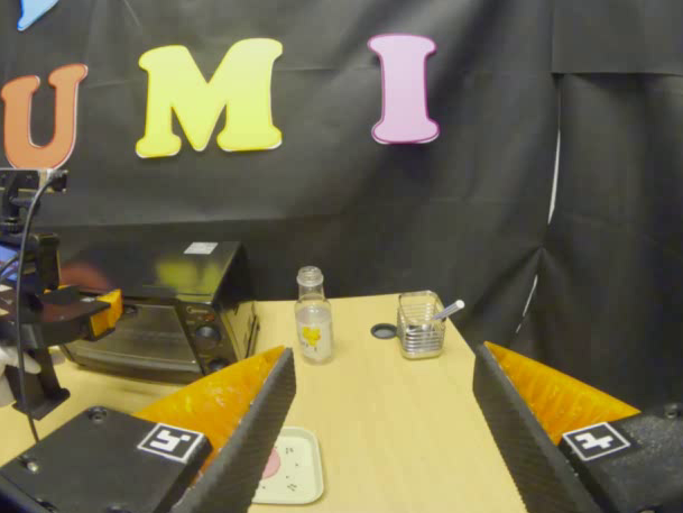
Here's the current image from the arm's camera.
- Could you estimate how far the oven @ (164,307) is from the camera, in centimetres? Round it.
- 46 centimetres
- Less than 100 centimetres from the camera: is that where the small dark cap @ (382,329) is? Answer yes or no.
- yes
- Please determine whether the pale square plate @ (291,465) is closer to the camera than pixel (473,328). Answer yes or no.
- yes
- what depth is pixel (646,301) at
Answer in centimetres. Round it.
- 60 centimetres
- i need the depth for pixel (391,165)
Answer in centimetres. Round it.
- 83 centimetres
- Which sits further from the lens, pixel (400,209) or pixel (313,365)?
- pixel (400,209)
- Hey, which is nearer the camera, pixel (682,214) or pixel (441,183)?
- pixel (682,214)
